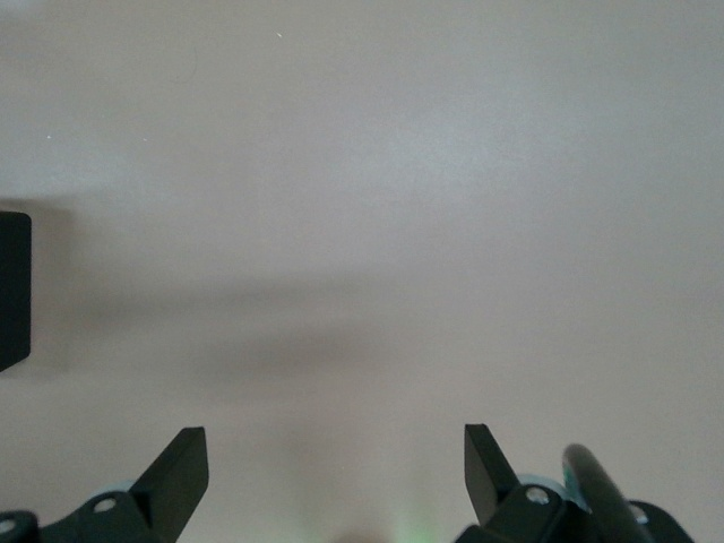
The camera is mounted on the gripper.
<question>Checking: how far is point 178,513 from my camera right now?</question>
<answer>135 millimetres</answer>
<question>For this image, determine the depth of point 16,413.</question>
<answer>694 millimetres</answer>
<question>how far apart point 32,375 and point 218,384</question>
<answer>299 millimetres</answer>
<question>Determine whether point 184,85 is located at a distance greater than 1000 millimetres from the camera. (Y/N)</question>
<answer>N</answer>
